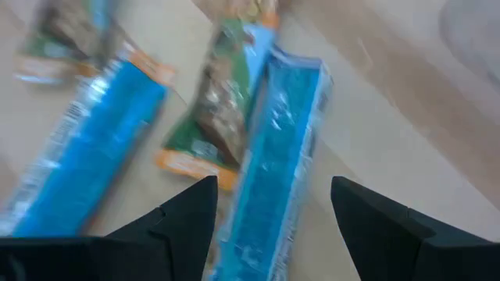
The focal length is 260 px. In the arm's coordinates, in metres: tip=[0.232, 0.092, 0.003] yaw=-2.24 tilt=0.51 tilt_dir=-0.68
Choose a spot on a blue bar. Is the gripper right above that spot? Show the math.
Blue bar: pixel (273, 179)
Going straight down, the gripper lands at: (272, 184)
Error right in the image ≈ 0.000 m
Error up in the image ≈ 0.001 m
Image right, in the arm's axes = (cos(yaw), sin(yaw)) = (cos(-2.24), sin(-2.24)) = (-0.620, -0.784)
Image up, in the arm's axes = (-sin(yaw), cos(yaw)) = (0.784, -0.620)
Move = error right × image right + error up × image up = 0.000 × (-0.620, -0.784) + 0.001 × (0.784, -0.620) = (0.001, -0.001) m
Goal = tip + move = (0.232, 0.092) + (0.001, -0.001) = (0.233, 0.091) m
Length of the move = √(0.001² + (-0.001)²) = 0.001 m
Lined up (within 0.02 m)? 0.001 < 0.02, so yes
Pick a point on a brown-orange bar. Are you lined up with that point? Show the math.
Brown-orange bar: pixel (223, 117)
Going straight down, the gripper lands at: (272, 184)
Error right in the image ≈ -0.025 m
Error up in the image ≈ 0.033 m
Image right, in the arm's axes = (cos(yaw), sin(yaw)) = (cos(-2.24), sin(-2.24)) = (-0.620, -0.784)
Image up, in the arm's axes = (-sin(yaw), cos(yaw)) = (0.784, -0.620)
Move = error right × image right + error up × image up = -0.025 × (-0.620, -0.784) + 0.033 × (0.784, -0.620) = (0.041, -0.001) m
Goal = tip + move = (0.232, 0.092) + (0.041, -0.001) = (0.273, 0.091) m
Length of the move = √(0.041² + (-0.001)²) = 0.041 m
Lined up (within 0.02 m)? 0.041 ≥ 0.02, so no
